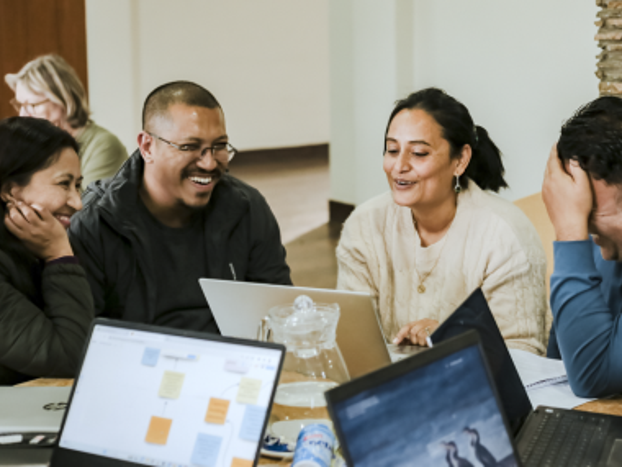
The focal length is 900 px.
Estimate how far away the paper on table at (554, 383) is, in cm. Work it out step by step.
Edges: (509, 349), (594, 399)
Real size ≈ 19.8 cm
Apparent size = √((594 - 509)² + (399 - 349)²) = 99 px
Depth = focal length · real size / apparent size = 900 · 19.8 / 99 = 180.0 cm
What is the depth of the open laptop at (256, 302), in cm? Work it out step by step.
Edges: (215, 319), (383, 336)
Real size ≈ 30.6 cm
Apparent size = √((383 - 215)² + (336 - 319)²) = 169 px
Depth = focal length · real size / apparent size = 900 · 30.6 / 169 = 163.0 cm
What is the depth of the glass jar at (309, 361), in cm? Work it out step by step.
Edges: (295, 298), (295, 441)
Real size ≈ 23.1 cm
Apparent size = 441 - 298 = 143 px
Depth = focal length · real size / apparent size = 900 · 23.1 / 143 = 145.4 cm
